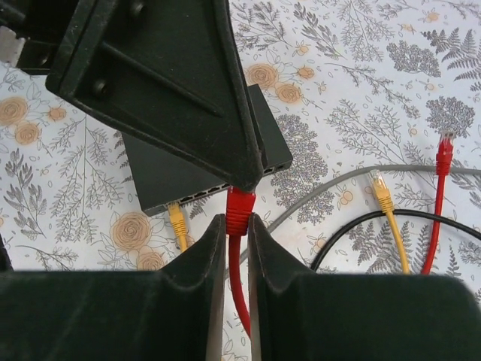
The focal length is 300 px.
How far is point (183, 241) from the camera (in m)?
0.281
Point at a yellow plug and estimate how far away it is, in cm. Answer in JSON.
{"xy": [383, 195], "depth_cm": 29.1}
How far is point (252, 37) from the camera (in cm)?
38.8
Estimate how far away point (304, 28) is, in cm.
39.5
